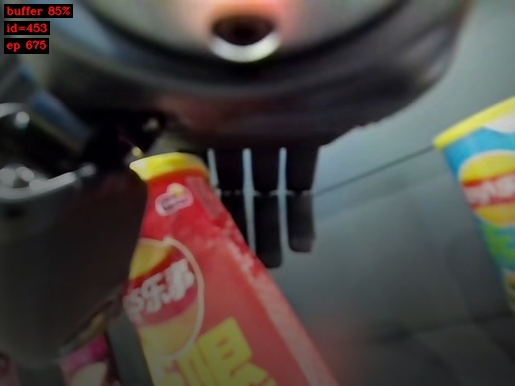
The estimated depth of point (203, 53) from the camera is 0.049m.
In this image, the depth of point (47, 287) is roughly 0.057m.
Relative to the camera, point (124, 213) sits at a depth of 0.065m.
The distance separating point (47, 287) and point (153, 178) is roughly 0.042m.
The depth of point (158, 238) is 0.081m.
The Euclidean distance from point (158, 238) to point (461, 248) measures 0.330m.
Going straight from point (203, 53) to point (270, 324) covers 0.080m.
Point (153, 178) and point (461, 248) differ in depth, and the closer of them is point (153, 178).
